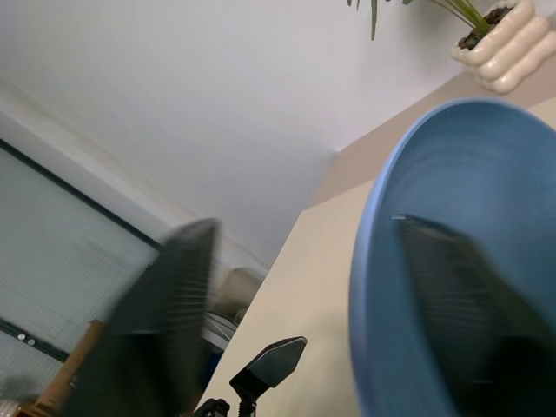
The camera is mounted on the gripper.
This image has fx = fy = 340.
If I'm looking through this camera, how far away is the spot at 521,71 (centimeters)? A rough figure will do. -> 43
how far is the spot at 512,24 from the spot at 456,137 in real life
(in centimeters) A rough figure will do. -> 41
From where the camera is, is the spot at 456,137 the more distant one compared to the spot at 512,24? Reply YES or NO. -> NO.
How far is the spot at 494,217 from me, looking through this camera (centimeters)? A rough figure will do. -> 15
